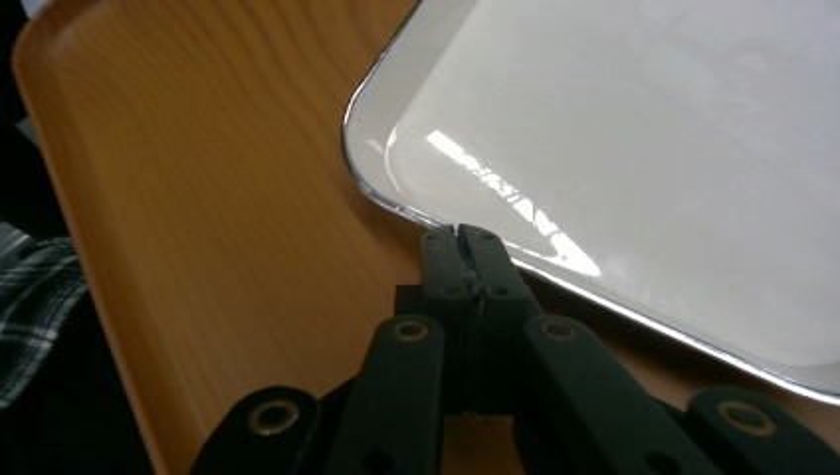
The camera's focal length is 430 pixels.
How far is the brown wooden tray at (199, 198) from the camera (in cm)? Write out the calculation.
Real size ≈ 11.6 cm
Edges: (74, 238), (415, 226)
Size in pixels = √((415 − 74)² + (238 − 226)²) = 341 px
Distance from the camera = focal length × real size / size in pixels = 430 × 11.6 / 341 = 14.6 cm
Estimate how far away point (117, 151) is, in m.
0.173
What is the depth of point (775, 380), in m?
0.083
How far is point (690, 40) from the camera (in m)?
0.134
